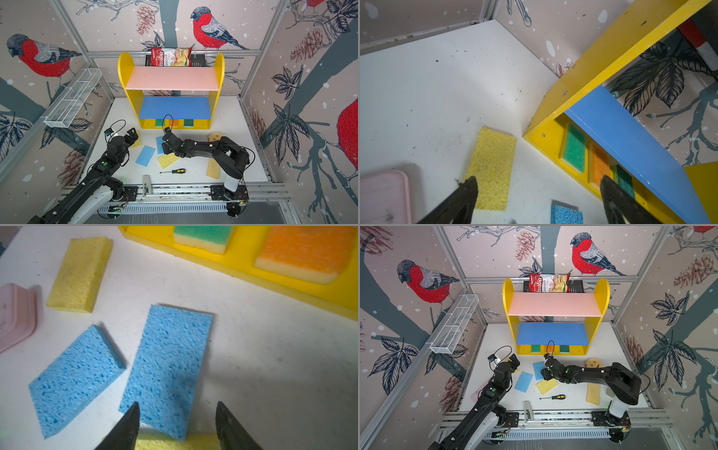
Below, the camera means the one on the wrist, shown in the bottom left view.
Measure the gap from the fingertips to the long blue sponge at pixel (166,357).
I estimate 5.3 cm.
